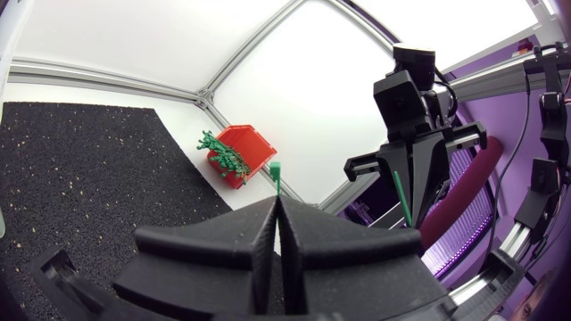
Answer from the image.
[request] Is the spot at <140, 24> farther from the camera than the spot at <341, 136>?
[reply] no
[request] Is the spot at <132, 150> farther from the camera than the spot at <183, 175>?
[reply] no
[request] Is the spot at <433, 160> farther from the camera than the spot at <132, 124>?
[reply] no
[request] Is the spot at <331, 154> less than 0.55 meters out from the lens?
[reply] no
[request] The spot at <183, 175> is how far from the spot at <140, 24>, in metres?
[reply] about 0.407 meters
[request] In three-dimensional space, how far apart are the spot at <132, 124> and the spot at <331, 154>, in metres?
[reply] about 0.694 meters
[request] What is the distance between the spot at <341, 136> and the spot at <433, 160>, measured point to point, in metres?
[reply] about 0.654 meters
